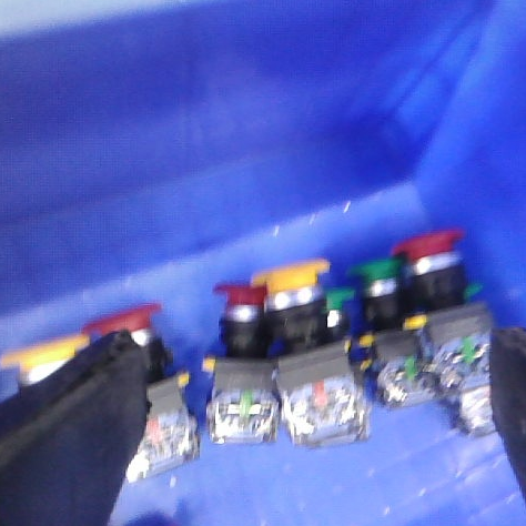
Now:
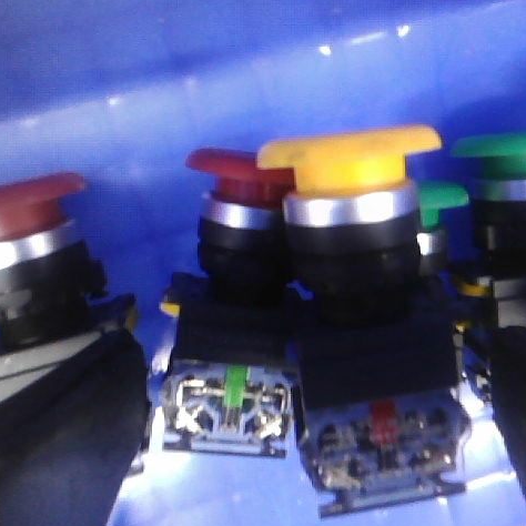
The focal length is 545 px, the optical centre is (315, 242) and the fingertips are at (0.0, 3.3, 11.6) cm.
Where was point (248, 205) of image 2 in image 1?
[245, 307]
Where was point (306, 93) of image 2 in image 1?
[269, 252]
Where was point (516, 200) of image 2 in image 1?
[378, 295]
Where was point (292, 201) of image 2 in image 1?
[267, 299]
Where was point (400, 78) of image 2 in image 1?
[313, 241]
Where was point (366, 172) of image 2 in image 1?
[301, 278]
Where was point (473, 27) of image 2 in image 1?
[349, 213]
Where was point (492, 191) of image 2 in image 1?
[366, 292]
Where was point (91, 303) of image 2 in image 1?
[167, 369]
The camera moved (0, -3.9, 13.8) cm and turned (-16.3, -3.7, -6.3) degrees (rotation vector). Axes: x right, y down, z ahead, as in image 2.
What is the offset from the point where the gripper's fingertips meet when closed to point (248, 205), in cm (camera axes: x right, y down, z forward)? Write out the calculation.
Match in image 1: (245, 307)
Lens distortion: small
Without the rotation = (245, 307) rotated by (16.3, 3.7, 6.3) degrees = (282, 145)
Parallax in y = 145 - 205 = -60 px
Pixels from centre = 145 - 242 = -97 px
Depth = (focal length · move down - pixels from centre · move ahead) / parallax = (545 · (-3.9) - (-97) · 13.8) / (-60) = (-2125.5 - (-1338.6)) / (-60) = -786.9 / (-60) = 13.1 cm
Right of the camera = (x - centre x) · depth / focal length = (248 - 315) · 13.1 / 545 = -1.6 cm
Down from the camera = (y - centre y) · depth / focal length = (205 - 242) · 13.1 / 545 = -0.9 cm
Offset = (right, down, depth) - fingertips = (-1.6, -0.9, 13.1) - (0.0, 3.3, 11.6) = (-1.6, -4.2, 1.5) cm
Between the fingers? no
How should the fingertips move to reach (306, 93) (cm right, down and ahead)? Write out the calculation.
Match in image 1: (269, 252)
Lens distortion: small
Without the rotation = (269, 252) rotated by (16.3, 3.7, 6.3) degrees = (311, 91)
Parallax in x = 311 - 306 = 5 px, too small to triangulate
Estimated depth ≈ 16.4 cm
Right of the camera = (x - centre x) · depth / focal length = (306 - 315) · 16.4 / 545 = -0.3 cm
Down from the camera = (y - centre y) · depth / focal length = (93 - 242) · 16.4 / 545 = -4.5 cm
Offset = (right, down, depth) - fingertips = (-0.3, -4.5, 16.4) - (0.0, 3.3, 11.6) = (-0.3, -7.8, 4.8) cm
Between the fingers? no
